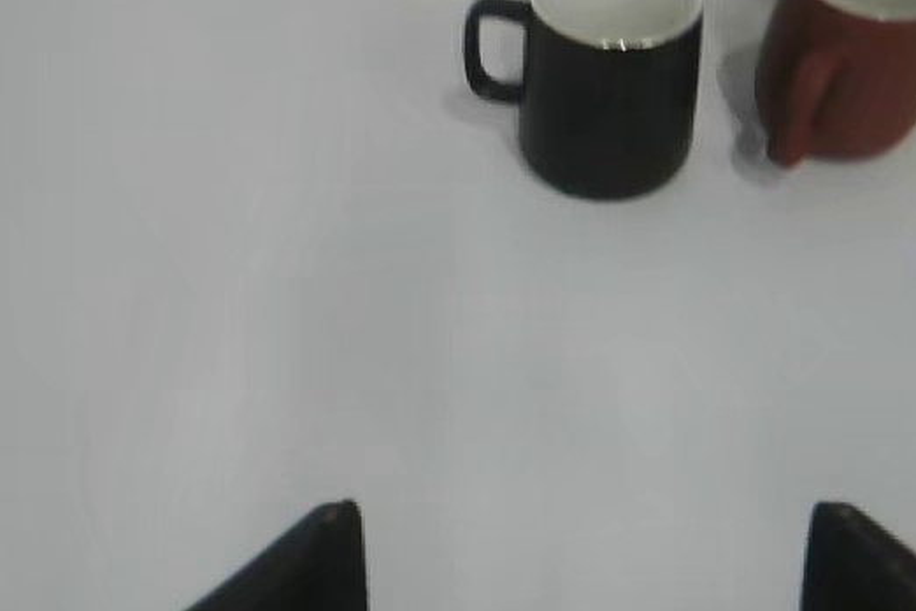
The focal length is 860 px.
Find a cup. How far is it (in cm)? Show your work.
Pixel: (606, 93)
Edges: (467, 73), (697, 73)
Size in the image = 697 - 467 = 230 px
Physical size ≈ 11.5 cm
Distance from the camera = focal length × physical size / size in the image = 860 × 11.5 / 230 = 43.0 cm
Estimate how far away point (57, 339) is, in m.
0.364
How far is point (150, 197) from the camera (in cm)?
42.0
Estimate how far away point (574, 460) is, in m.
0.333
